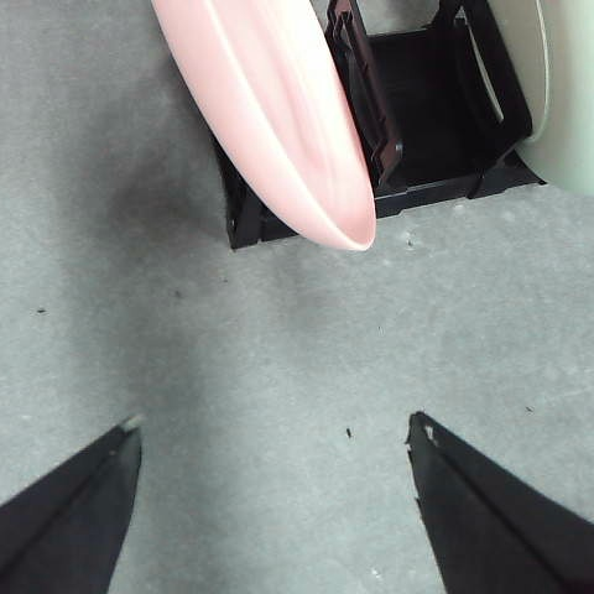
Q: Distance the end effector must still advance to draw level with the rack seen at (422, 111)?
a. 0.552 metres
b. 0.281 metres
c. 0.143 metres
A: b
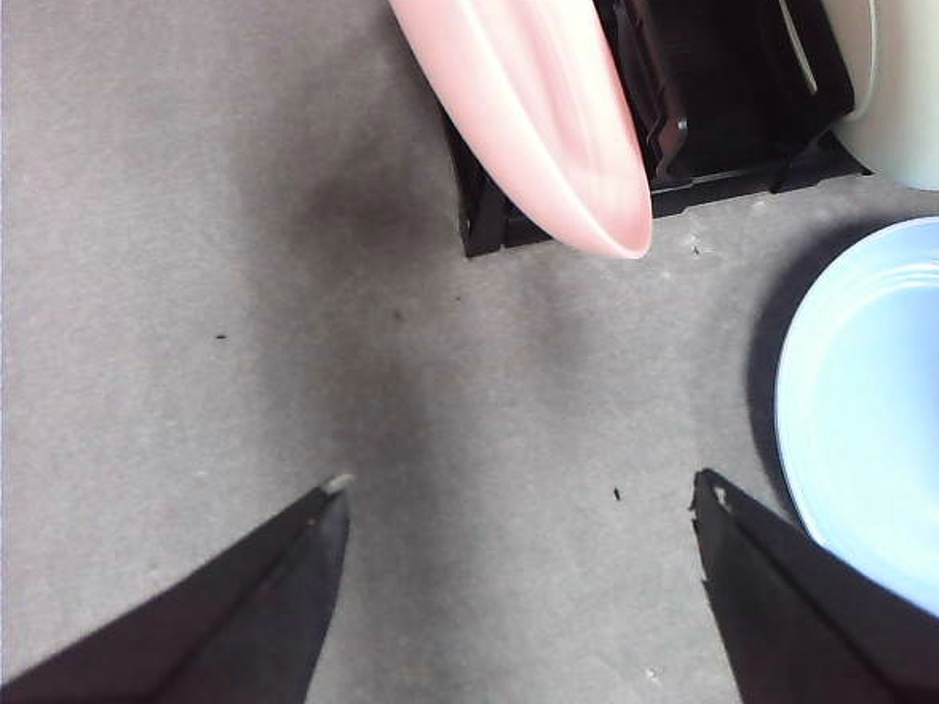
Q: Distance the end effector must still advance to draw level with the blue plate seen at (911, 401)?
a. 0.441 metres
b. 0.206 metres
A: b
